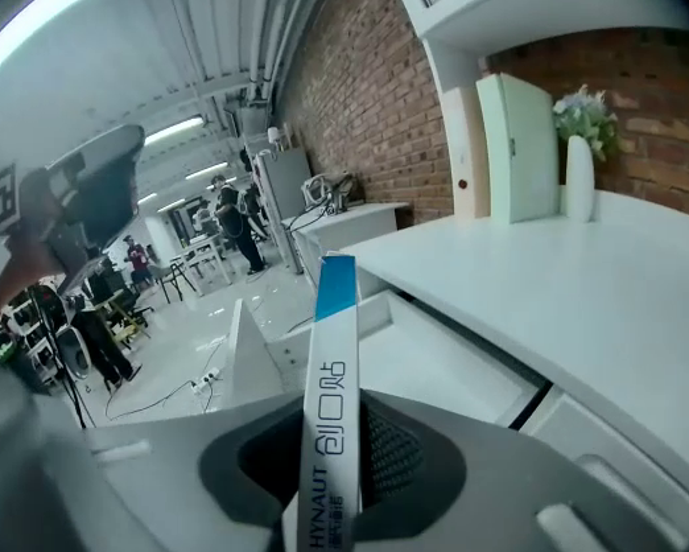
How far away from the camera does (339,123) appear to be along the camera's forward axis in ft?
4.53

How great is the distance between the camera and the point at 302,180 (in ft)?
7.20

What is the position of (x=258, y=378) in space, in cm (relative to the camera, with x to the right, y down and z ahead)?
(-13.2, 15.4, 26.4)

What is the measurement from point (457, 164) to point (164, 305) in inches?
164.70

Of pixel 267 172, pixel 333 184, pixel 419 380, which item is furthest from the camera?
pixel 267 172

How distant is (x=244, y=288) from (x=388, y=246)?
8.680 ft

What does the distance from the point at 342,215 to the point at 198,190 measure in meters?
4.43

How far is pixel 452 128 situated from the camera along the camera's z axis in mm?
406

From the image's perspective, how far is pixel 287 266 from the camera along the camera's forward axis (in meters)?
2.97

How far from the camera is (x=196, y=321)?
2042mm

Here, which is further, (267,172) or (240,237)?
(240,237)

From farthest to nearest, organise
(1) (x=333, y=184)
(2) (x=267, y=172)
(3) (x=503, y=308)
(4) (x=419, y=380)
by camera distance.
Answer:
(2) (x=267, y=172) → (1) (x=333, y=184) → (4) (x=419, y=380) → (3) (x=503, y=308)

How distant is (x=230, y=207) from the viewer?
105.24 inches

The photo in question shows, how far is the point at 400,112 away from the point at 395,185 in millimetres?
405

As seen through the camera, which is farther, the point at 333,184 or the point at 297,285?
the point at 297,285

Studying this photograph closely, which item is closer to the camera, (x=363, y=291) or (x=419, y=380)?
(x=419, y=380)

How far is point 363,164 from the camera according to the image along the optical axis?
1343mm

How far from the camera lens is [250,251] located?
2.95 metres

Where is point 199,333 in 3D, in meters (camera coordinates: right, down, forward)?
(-1.560, 0.596, 1.802)

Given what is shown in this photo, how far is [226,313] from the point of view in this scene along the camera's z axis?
2057 millimetres

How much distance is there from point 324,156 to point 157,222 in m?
4.43

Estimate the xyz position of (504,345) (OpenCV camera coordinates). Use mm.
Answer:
(140, 57, 141)

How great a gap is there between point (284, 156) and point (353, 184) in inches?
45.81
